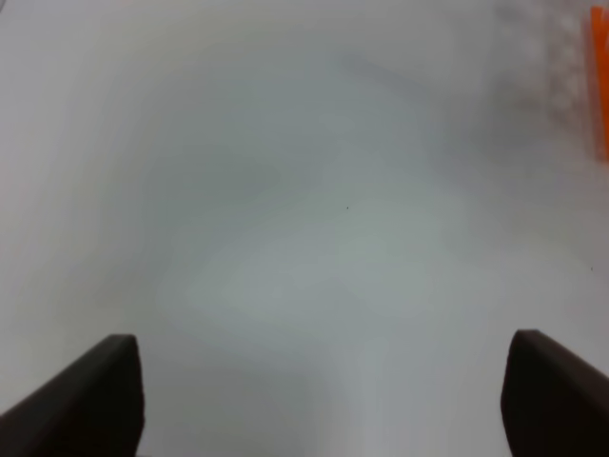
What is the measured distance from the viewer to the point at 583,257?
15.50 inches

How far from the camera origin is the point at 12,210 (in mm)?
364

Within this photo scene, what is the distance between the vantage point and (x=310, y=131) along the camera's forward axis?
420mm

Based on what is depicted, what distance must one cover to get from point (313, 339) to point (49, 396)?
0.847ft

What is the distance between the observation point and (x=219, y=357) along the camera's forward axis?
0.336m

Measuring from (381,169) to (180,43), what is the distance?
0.184 metres

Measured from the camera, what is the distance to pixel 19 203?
1.204ft

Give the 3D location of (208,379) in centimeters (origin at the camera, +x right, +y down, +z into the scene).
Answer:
(-5.8, 8.4, 32.9)

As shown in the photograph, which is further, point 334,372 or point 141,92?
point 141,92

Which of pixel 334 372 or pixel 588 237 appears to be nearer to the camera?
pixel 334 372

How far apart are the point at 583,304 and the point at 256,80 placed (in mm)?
277

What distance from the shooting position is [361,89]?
0.446 metres

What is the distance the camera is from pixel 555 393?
10.2 cm

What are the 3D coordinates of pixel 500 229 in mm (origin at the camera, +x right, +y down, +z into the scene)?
(131, -1, 398)

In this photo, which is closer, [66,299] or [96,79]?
[66,299]

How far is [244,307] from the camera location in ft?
1.152

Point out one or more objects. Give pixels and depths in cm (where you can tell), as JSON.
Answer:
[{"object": "rack", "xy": [604, 86]}, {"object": "bare table", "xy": [304, 238], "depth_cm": 37.7}]

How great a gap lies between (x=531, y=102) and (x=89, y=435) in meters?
0.441
